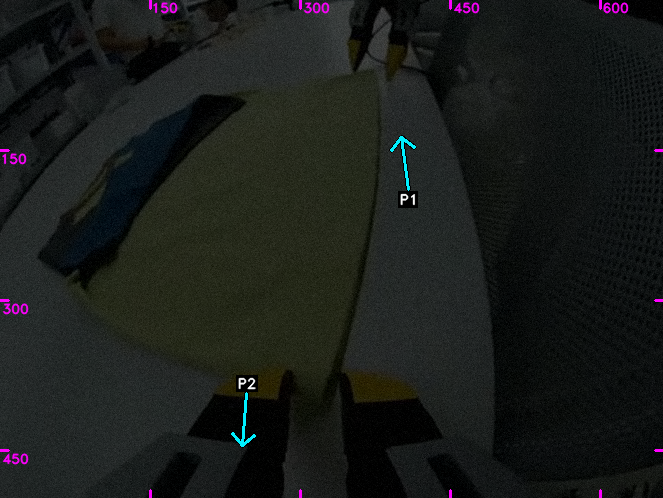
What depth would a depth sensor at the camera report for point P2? 6.1 cm.
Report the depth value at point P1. 23.3 cm.
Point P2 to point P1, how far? 24.1 cm.
